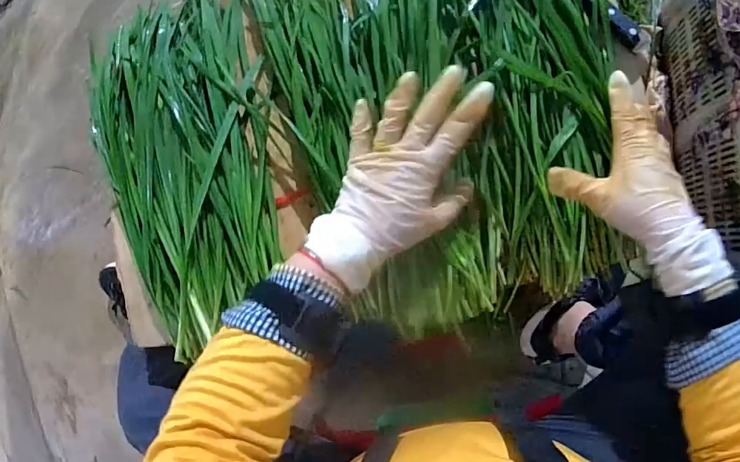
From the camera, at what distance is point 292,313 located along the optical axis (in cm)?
31.4

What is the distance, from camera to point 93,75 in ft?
1.65

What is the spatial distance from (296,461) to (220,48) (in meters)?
0.48

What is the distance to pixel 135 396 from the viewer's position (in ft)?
1.66

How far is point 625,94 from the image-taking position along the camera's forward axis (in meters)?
0.35

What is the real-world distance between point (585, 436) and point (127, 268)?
1.720ft

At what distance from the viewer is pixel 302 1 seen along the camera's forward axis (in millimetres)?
434

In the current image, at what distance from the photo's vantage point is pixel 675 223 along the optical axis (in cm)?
28.0

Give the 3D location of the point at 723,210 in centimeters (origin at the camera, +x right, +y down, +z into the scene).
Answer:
(50.2, -3.2, 50.8)

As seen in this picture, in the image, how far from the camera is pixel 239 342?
0.991 feet

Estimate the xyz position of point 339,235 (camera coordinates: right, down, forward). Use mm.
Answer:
(-23, 3, 341)

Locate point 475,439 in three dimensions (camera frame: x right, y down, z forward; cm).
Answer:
(8.5, 17.8, 35.0)

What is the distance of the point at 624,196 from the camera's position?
307 mm

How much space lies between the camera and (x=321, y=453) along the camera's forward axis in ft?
1.64
